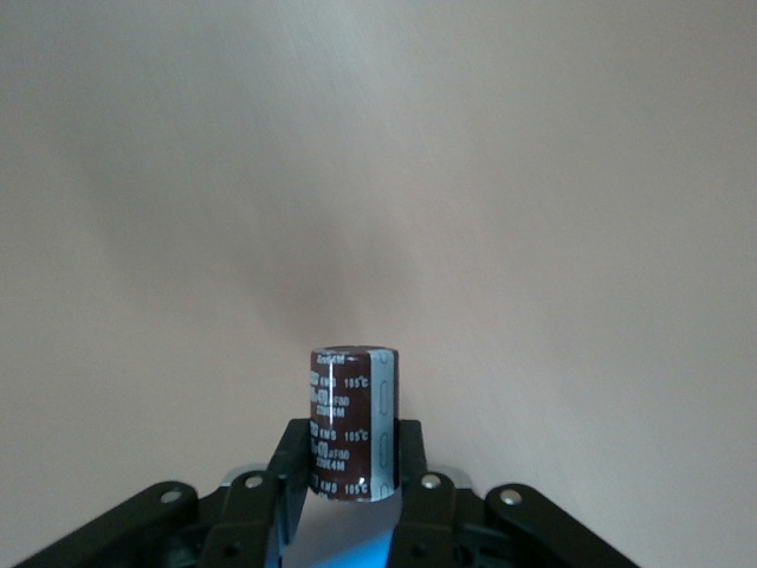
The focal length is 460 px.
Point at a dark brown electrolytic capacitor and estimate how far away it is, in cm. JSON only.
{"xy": [353, 415], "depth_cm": 13.7}
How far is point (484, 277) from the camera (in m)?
0.232
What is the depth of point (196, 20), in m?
0.225
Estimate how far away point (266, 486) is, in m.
0.115
